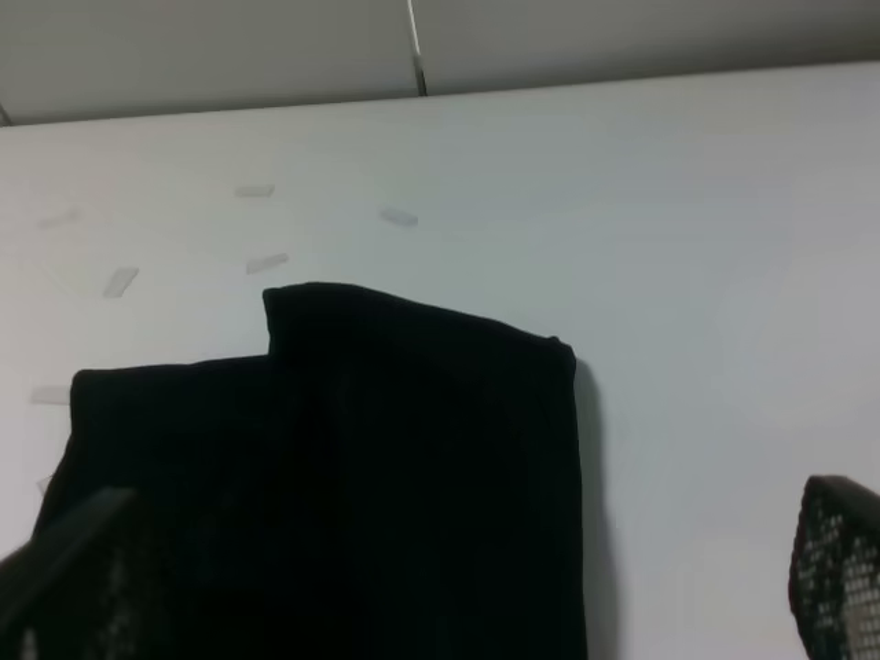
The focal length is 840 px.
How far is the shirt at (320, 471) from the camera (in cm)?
47.9
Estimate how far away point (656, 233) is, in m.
0.600
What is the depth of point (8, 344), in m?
0.604
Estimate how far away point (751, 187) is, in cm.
62.1
